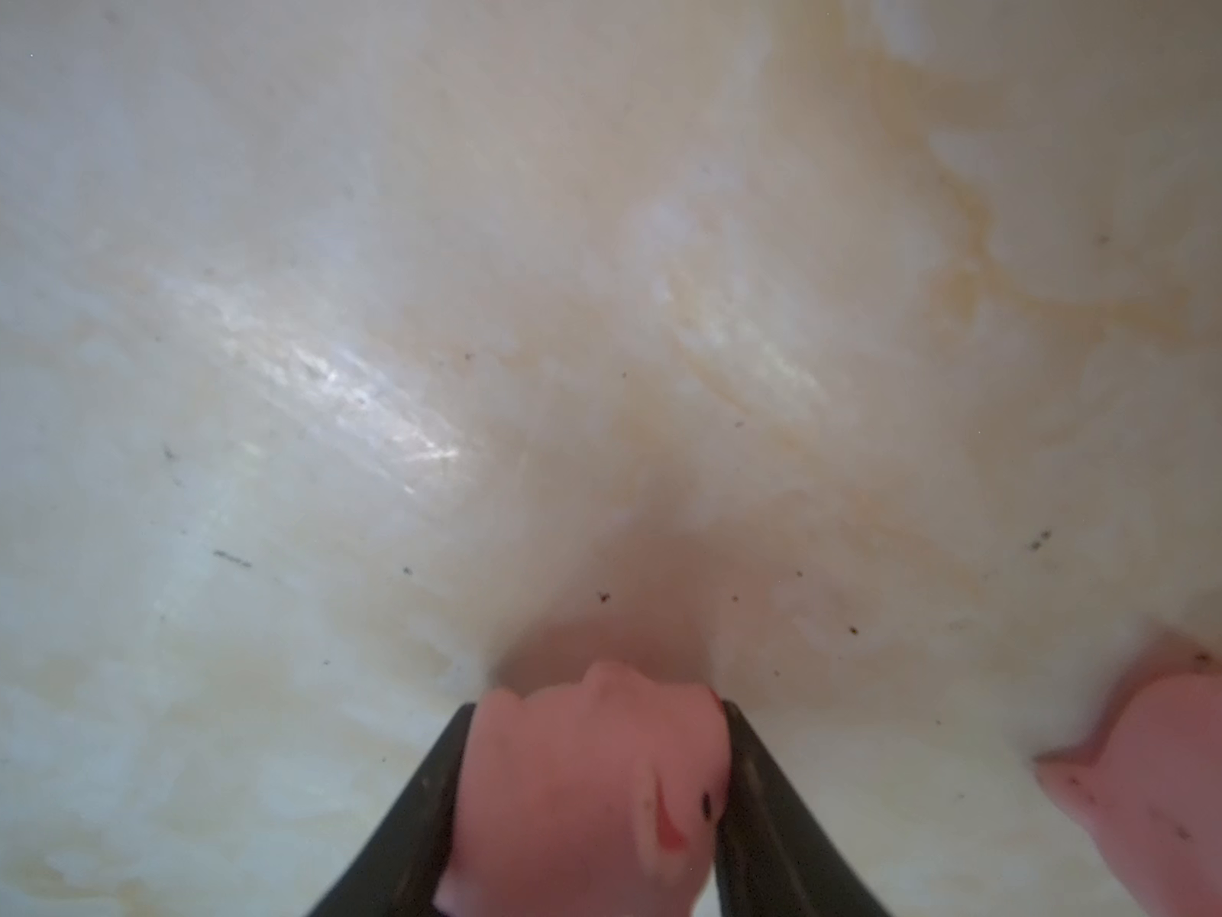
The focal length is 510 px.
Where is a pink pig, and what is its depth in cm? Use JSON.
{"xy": [595, 772], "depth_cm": 7.3}
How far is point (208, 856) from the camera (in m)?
0.119
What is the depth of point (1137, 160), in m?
0.068
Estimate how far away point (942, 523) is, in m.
0.087
